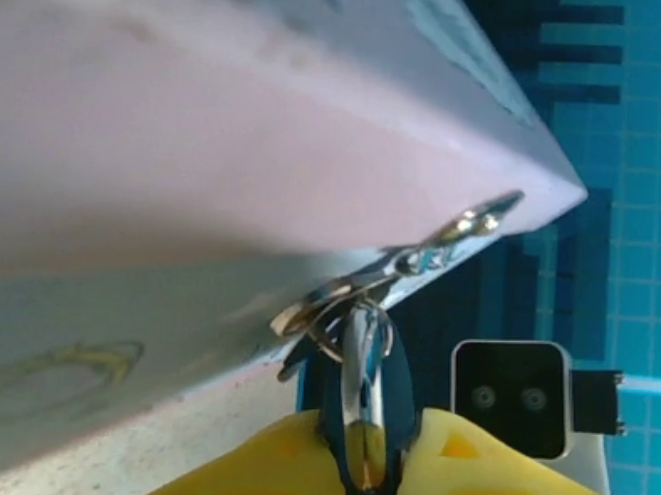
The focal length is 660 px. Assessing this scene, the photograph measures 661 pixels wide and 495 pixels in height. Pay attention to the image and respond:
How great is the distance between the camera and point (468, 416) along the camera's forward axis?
0.782 ft

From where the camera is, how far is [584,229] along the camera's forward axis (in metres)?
0.656

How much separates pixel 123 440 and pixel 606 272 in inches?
20.20

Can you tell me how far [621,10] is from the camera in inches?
26.02

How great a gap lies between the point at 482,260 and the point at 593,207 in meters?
0.126

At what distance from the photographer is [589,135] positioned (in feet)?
2.169

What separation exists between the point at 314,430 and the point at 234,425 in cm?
38.2

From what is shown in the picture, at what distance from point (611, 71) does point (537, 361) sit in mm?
529

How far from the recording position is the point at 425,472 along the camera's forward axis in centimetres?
7.4

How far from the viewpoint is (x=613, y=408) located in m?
0.235

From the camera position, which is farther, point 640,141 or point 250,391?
point 640,141

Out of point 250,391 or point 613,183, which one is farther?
point 613,183

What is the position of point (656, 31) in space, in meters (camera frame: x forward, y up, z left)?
(0.653, 0.226, -0.341)

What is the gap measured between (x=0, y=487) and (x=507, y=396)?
0.568 feet

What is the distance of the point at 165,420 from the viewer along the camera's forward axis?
343 mm

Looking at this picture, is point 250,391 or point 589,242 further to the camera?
point 589,242

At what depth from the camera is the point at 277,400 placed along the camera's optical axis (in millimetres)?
562

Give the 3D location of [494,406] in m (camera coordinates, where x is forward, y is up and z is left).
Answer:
(0.237, -0.058, -0.060)

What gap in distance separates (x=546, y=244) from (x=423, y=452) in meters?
0.622

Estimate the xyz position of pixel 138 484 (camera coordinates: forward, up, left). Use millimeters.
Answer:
(316, -111, 90)

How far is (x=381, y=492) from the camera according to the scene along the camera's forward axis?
0.248 feet
